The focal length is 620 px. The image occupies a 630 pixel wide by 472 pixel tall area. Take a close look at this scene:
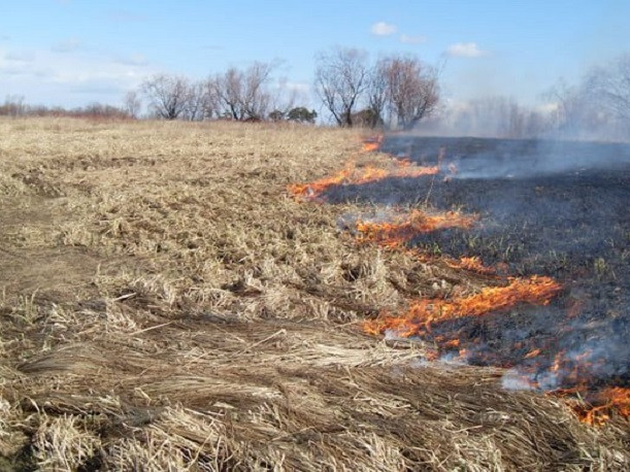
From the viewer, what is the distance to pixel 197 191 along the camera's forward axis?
11.4 m

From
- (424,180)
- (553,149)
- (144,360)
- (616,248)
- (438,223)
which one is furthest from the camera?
(553,149)

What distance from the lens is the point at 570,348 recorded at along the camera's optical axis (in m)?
4.37

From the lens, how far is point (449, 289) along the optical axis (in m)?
6.03

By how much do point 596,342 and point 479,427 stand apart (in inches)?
59.2

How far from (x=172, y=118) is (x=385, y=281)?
45.0 meters

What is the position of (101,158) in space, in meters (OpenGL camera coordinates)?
(-5.51, 2.01, -16.14)

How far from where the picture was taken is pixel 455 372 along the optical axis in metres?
4.20

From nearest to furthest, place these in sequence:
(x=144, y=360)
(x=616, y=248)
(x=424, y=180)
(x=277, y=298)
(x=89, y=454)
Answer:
1. (x=89, y=454)
2. (x=144, y=360)
3. (x=277, y=298)
4. (x=616, y=248)
5. (x=424, y=180)

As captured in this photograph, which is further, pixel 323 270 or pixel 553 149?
pixel 553 149

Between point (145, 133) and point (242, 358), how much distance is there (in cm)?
2227

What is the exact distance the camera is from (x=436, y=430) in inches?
132

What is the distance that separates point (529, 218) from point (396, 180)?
14.2 ft

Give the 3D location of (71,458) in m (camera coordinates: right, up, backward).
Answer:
(-1.27, -1.16, -3.28)

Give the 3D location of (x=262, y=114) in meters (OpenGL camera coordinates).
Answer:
(-4.02, 9.30, -47.48)

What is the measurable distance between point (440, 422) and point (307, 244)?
4.22m

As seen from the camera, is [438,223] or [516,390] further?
[438,223]

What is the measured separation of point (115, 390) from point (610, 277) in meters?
4.47

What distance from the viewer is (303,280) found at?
6.29 m

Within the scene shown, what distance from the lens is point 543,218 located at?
8.37 metres

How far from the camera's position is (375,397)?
150 inches

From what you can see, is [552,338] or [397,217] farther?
[397,217]

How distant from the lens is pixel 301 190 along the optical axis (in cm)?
1189
